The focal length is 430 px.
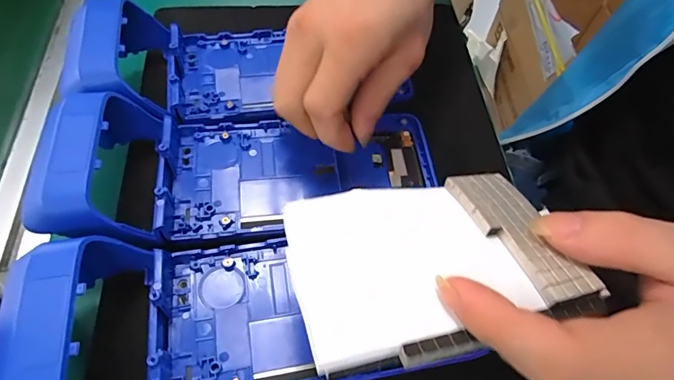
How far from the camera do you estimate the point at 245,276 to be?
233 millimetres

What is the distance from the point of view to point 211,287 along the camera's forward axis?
0.229m

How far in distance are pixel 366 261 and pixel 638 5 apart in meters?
0.281

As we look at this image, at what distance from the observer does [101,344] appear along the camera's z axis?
220 millimetres

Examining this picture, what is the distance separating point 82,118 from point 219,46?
0.128 meters

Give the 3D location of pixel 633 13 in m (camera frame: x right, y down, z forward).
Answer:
(0.210, -0.124, 0.302)

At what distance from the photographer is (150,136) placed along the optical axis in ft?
0.915

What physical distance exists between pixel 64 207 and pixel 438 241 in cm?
17.6

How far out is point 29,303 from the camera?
17.6 centimetres

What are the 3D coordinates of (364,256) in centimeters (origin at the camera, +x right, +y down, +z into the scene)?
(1.1, 2.7, 17.6)

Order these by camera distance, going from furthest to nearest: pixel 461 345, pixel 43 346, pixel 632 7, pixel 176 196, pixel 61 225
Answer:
pixel 632 7 > pixel 176 196 > pixel 61 225 > pixel 43 346 > pixel 461 345

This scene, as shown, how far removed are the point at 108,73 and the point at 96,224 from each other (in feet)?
0.315

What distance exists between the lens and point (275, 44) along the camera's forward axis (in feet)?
1.075

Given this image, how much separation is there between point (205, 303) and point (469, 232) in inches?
5.44

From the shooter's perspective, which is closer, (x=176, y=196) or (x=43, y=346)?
(x=43, y=346)

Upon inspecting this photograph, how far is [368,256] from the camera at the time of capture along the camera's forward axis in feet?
0.578

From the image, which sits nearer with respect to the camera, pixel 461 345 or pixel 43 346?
pixel 461 345

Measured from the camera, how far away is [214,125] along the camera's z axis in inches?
11.08

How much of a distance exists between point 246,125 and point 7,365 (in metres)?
0.175

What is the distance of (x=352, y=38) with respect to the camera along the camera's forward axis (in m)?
0.212

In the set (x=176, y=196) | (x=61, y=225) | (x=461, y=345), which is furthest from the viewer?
(x=176, y=196)

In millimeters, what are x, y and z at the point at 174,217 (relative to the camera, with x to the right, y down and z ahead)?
(-94, 16, 248)

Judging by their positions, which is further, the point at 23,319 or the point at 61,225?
the point at 61,225
